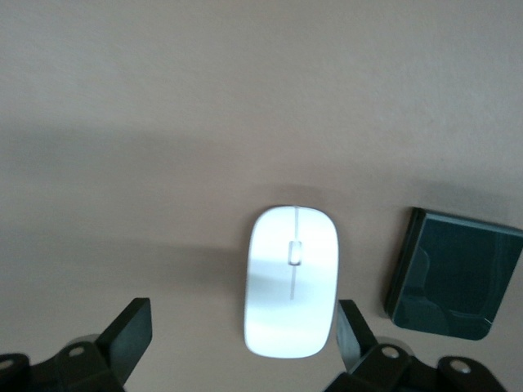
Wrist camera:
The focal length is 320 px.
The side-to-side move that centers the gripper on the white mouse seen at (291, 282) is three centimetres to the right.
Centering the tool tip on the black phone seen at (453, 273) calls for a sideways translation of fourteen centimetres to the right.
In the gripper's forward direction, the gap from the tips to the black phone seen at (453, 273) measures five centimetres.
